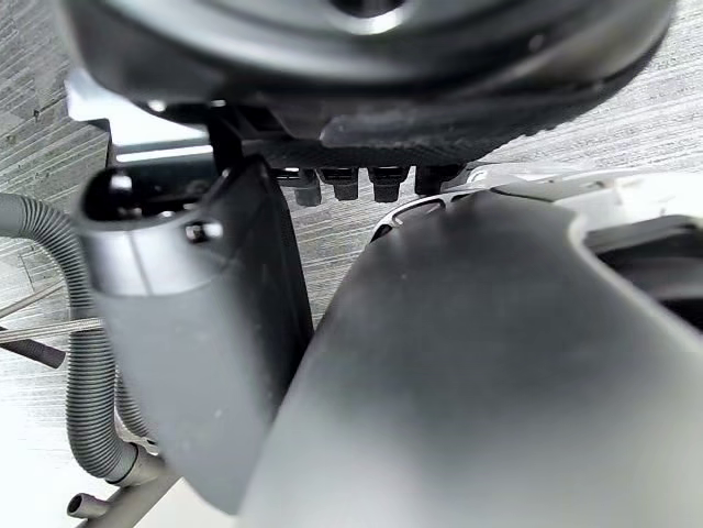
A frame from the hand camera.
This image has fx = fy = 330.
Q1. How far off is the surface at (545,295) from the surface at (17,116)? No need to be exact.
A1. 1292 mm

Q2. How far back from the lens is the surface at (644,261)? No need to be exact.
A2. 101 mm

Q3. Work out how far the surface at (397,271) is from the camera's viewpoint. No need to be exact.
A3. 97 mm

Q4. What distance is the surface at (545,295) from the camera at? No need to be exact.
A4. 74 mm

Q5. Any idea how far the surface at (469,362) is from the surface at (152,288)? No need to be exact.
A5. 54 mm

